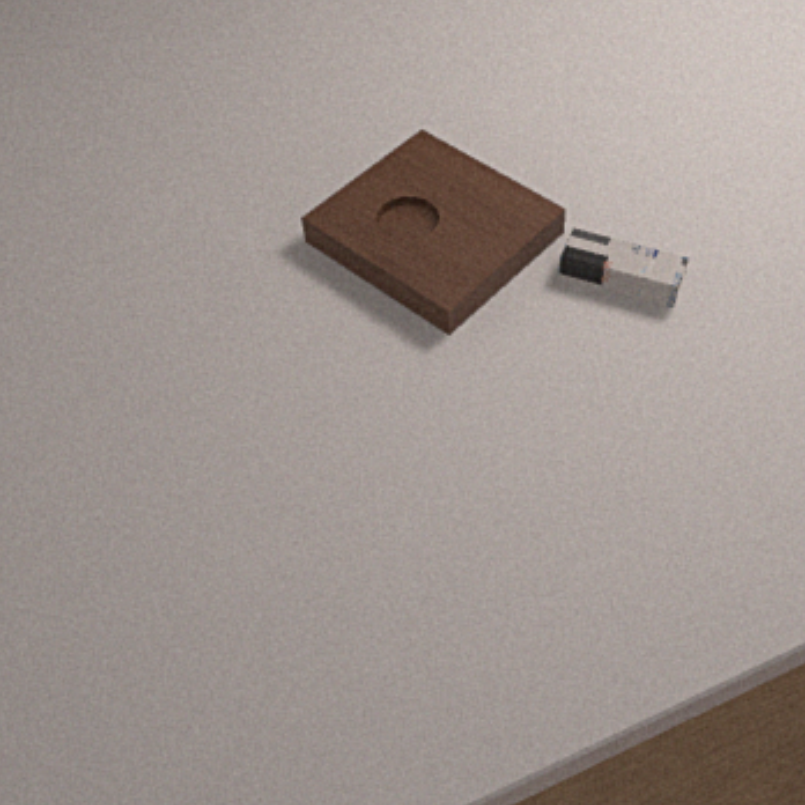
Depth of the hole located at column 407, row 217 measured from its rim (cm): 0.7 cm
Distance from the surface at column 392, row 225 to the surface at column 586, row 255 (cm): 12.2 cm
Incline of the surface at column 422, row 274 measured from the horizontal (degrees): 0°
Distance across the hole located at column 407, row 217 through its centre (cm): 3.9 cm
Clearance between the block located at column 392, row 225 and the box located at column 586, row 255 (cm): 1.2 cm
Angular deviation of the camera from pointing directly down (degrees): 37°
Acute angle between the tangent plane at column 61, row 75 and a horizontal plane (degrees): 0°
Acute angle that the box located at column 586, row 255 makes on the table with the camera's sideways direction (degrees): 23°
